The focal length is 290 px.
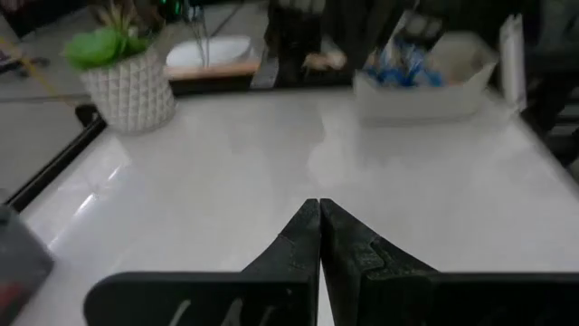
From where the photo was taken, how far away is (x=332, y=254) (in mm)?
81

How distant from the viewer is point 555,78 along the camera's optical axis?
0.514 metres

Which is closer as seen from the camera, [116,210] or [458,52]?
[116,210]

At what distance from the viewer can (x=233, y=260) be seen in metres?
0.315

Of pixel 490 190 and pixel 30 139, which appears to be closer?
pixel 490 190

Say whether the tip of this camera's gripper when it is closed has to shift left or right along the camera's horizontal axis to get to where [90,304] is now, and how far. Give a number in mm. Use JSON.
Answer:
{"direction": "left", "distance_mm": 34}

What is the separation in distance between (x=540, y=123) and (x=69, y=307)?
799 mm

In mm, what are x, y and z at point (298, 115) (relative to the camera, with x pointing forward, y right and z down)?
(516, 12, -88)

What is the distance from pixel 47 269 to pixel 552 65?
809 millimetres

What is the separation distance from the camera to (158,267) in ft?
1.054

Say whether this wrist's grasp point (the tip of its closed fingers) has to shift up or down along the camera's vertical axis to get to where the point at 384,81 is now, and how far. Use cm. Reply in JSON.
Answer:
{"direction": "up", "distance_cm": 14.3}

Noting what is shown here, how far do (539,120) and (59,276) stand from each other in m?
0.812

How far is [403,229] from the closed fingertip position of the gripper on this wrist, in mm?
238

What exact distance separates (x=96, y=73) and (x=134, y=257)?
1.029 feet

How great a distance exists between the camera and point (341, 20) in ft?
0.884

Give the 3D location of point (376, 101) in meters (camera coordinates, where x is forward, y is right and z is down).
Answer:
(0.439, 0.127, -0.096)

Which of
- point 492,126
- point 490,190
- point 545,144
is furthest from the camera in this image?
point 492,126

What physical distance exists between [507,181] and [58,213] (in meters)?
0.590

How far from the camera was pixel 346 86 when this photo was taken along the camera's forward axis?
0.572 meters

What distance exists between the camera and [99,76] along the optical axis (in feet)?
1.536

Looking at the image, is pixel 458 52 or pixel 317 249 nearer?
pixel 317 249

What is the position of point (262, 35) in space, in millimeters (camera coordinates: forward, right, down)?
(551, -55, -245)

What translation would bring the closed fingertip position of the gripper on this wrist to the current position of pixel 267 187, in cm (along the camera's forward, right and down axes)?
(28.2, -4.3, 1.1)

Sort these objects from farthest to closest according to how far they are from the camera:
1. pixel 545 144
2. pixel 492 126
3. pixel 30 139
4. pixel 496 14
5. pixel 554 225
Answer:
pixel 30 139, pixel 496 14, pixel 492 126, pixel 545 144, pixel 554 225

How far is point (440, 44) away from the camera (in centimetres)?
49.0

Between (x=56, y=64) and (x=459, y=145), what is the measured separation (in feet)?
15.933

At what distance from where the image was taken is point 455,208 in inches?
12.77
